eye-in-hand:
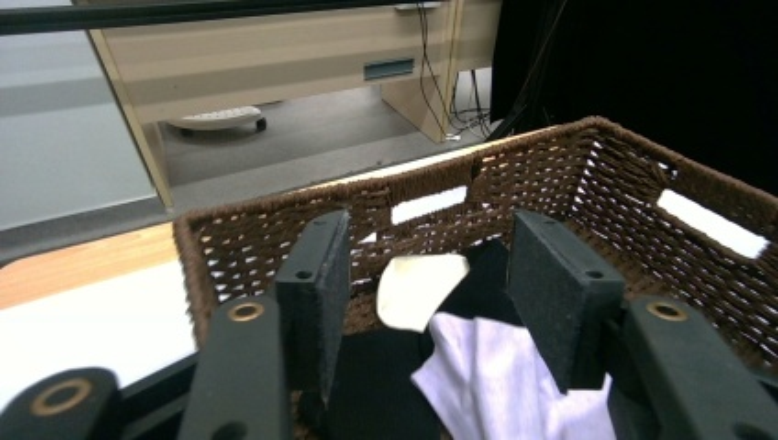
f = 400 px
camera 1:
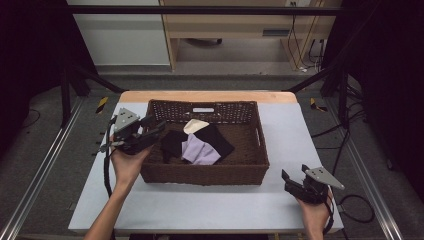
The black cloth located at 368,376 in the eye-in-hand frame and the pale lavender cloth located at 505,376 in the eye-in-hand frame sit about 95 mm from each other.
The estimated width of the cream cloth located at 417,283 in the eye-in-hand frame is 54 mm.
